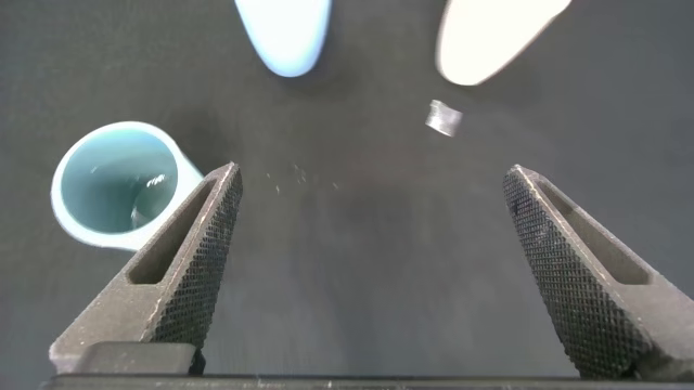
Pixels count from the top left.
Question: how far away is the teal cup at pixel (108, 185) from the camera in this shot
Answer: Estimated at 23.9 cm.

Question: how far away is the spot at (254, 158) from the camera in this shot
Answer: Estimated at 31.0 cm.

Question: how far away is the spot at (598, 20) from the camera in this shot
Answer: Estimated at 37.2 cm.

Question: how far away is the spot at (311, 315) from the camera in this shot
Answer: Estimated at 27.4 cm.

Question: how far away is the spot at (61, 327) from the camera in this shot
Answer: Estimated at 26.2 cm.

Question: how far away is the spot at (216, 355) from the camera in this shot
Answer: Estimated at 26.2 cm.

